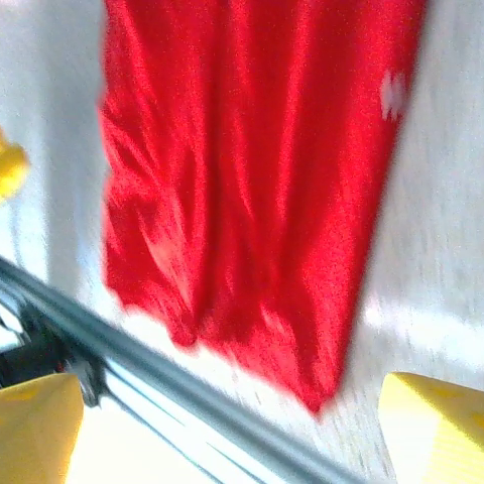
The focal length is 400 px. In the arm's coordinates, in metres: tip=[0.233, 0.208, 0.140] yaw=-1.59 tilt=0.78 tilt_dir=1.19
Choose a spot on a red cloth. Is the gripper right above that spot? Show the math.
Red cloth: at (250, 111)
Spot straight below the gripper: (411, 279)
Gap right in the picture: about -0.086 m
Gap up in the picture: about 0.080 m
Picture right, in the arm's axes = (cos(yaw), sin(yaw)) = (cos(-1.59), sin(-1.59)) = (-0.019, -1.000)
Picture up, in the arm's axes = (-sin(yaw), cos(yaw)) = (1.000, -0.019)
Move = gap right * picture right + gap up * picture up = -0.086 * (-0.019, -1.000) + 0.080 * (1.000, -0.019) = (0.082, 0.084) m
Goal = tip + move = (0.233, 0.208) + (0.082, 0.084) = (0.315, 0.292) m
Distance to move = sqrt(0.082^2 + 0.084^2) = 0.117 m
Lined up (within 0.02 m)? 0.117 >= 0.02, so no
